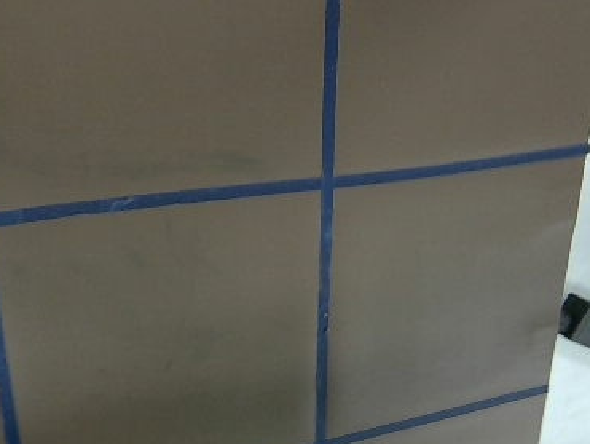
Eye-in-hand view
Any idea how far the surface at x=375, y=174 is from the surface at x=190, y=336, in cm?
It's about 18.2cm.
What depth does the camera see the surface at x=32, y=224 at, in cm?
Estimated at 47.5cm.
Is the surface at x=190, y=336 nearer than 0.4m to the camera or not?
no
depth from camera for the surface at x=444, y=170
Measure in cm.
I'd estimate 57.6cm.
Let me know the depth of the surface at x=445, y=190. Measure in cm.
The camera is 58.4cm from the surface at x=445, y=190.
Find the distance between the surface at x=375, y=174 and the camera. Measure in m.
Roughly 0.555m from the viewpoint.
